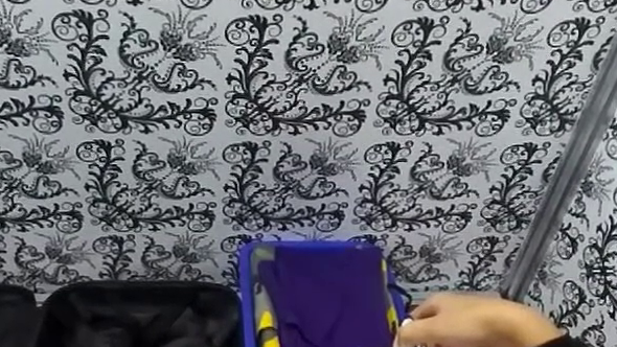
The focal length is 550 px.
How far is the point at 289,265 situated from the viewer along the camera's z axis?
939 millimetres

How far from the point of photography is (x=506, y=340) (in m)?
0.558

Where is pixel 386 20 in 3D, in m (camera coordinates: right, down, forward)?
(0.106, -0.210, 0.827)

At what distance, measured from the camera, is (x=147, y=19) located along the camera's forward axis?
0.763 metres

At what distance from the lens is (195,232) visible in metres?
0.989

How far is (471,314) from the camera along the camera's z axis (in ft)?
1.893

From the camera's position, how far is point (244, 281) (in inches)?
35.85

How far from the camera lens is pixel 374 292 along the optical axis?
94.3 centimetres

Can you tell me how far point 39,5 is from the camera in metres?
0.733

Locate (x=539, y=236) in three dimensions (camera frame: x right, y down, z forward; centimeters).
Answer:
(42.8, 12.4, 107.6)

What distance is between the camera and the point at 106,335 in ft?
2.786

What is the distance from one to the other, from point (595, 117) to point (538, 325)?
1.715 feet

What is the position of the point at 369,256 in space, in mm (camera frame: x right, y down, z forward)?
(113, 157, 1026)
